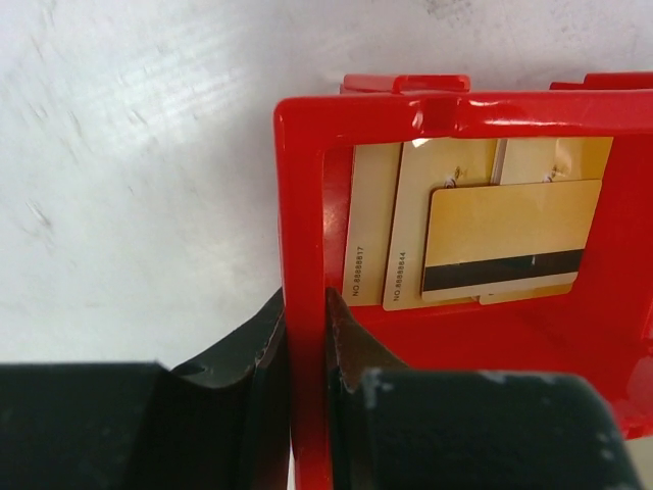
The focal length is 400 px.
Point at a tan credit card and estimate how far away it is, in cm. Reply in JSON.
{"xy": [374, 170], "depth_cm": 16.8}
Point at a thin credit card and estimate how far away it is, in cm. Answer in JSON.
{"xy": [500, 239], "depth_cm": 19.2}
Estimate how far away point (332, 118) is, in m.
0.087
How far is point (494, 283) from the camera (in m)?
0.202
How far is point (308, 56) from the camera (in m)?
0.161
